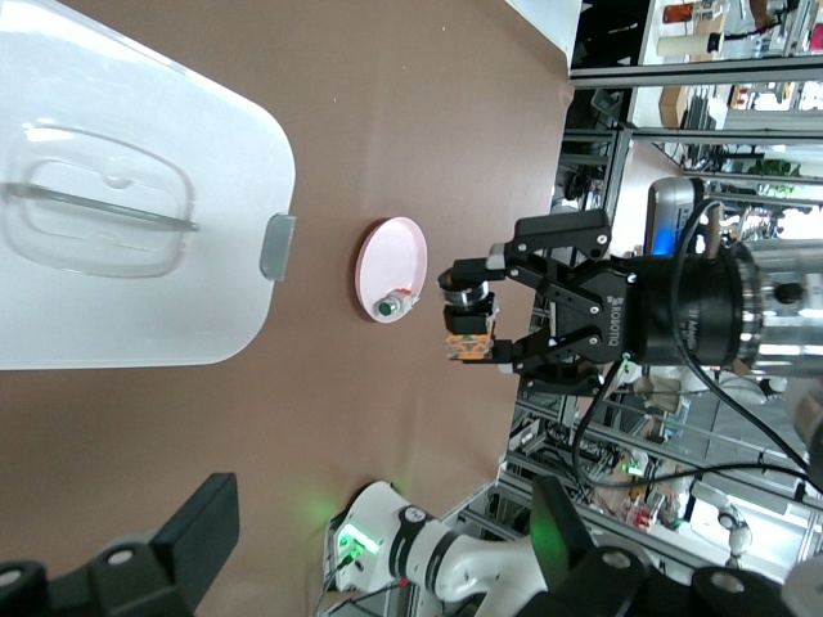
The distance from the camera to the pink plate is 862 millimeters.
